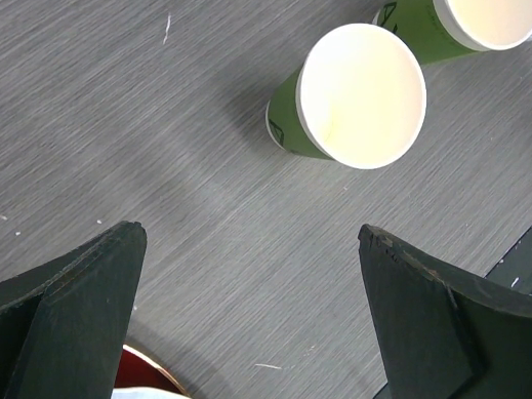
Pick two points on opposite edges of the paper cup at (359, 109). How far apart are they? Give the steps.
Real size ≈ 8.5 cm
Edge pixels: (305, 63), (406, 150)
Size in pixels = √((406 − 305)² + (150 − 63)²) = 133 px
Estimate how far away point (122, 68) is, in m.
0.308
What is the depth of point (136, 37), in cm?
31.0
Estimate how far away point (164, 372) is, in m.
0.295
